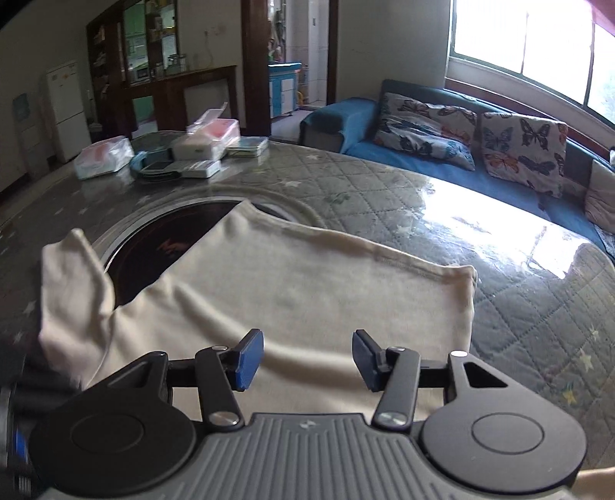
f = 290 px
The camera sees pixel column 444, row 49 at a depth of 1.285 m.
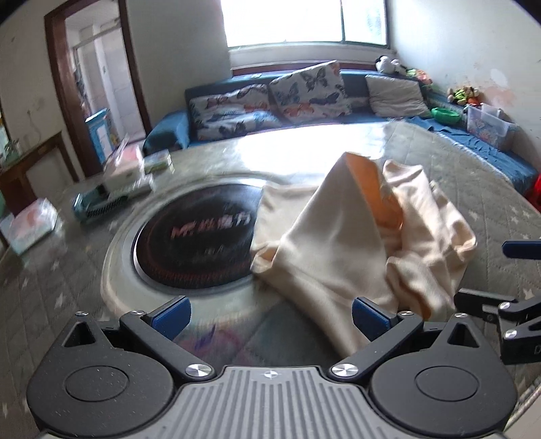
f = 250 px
The camera sees pixel column 360, row 324 at a depth of 0.122 m.
